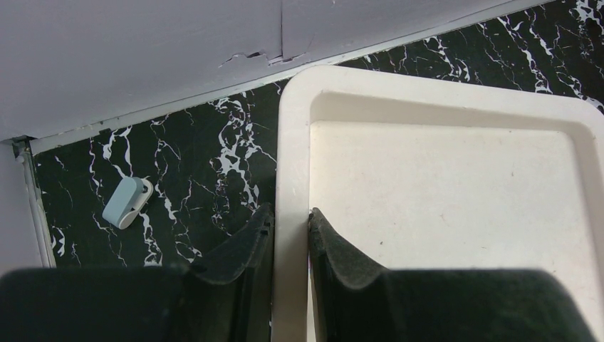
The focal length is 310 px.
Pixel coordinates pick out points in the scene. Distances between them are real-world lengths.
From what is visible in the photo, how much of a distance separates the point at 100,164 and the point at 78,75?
0.120 m

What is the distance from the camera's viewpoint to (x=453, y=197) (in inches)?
6.83

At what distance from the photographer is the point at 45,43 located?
0.289 m

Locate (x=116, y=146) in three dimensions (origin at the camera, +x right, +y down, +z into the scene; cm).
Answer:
(-24.3, -3.7, 41.2)

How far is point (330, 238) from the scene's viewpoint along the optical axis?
3.96 inches

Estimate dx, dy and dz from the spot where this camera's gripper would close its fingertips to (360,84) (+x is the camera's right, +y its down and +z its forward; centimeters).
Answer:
(3.3, -6.1, 0.0)

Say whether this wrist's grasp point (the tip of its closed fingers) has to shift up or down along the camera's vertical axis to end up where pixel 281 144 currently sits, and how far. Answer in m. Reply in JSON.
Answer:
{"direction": "up", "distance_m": 0.031}

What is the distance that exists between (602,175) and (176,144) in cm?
41.7

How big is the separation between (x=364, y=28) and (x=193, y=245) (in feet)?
1.225

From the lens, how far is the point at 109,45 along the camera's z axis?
1.031ft

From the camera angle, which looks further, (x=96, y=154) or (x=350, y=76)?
(x=96, y=154)

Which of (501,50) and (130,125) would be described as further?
(501,50)

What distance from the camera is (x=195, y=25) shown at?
1.080 feet

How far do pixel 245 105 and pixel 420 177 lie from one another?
311 millimetres

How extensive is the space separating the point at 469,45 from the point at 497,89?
36.6 cm

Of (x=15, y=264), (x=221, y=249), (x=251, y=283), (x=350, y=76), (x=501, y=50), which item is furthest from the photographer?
(x=501, y=50)

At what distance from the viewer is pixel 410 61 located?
0.455 meters

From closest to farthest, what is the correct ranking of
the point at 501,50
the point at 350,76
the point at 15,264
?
the point at 350,76
the point at 15,264
the point at 501,50

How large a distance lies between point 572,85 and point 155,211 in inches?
24.82

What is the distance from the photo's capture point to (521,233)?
0.177m

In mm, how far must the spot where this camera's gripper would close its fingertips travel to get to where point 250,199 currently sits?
264

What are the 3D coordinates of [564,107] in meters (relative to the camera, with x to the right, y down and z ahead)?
(0.156, -0.039, 0.177)

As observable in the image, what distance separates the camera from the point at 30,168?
1.347 ft

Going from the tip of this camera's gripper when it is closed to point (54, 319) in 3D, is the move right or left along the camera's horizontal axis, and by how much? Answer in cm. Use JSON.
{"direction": "left", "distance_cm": 2.1}

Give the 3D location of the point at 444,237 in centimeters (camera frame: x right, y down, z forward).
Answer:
(8.1, 3.5, 16.8)

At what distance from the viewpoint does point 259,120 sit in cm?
42.7

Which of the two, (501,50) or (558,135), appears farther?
(501,50)
